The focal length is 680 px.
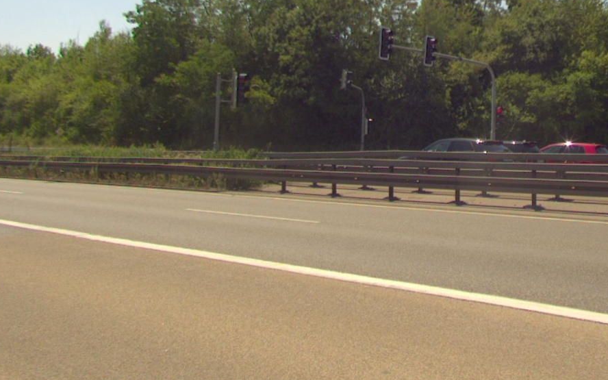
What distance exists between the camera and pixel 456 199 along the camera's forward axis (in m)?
16.8

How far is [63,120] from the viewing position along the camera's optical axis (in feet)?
249

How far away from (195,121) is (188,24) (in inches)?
624

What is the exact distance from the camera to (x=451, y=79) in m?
52.8

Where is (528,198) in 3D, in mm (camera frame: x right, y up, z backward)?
(5453, -251, -16113)

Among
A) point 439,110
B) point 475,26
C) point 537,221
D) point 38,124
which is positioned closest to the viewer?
point 537,221

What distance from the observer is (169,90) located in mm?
63440

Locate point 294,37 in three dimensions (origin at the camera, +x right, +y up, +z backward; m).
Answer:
(-0.78, 12.20, -56.40)

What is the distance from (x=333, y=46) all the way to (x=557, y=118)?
793 inches

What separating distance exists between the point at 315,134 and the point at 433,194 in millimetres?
39572

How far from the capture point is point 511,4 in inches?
2625

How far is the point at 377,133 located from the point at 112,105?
27.2 metres

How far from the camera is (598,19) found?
177ft

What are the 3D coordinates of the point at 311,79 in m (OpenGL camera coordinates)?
(0.68, 8.90, -57.23)

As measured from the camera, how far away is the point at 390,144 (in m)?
54.8

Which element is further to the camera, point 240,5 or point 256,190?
point 240,5

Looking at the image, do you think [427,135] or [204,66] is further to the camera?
[204,66]

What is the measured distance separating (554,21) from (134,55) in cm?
4636

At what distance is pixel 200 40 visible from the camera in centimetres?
6870

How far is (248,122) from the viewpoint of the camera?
190 feet

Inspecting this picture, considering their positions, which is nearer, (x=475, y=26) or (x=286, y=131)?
(x=286, y=131)

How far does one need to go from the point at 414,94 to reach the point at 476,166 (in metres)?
39.5

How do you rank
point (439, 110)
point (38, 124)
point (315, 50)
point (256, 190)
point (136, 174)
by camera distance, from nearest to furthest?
point (256, 190), point (136, 174), point (439, 110), point (315, 50), point (38, 124)
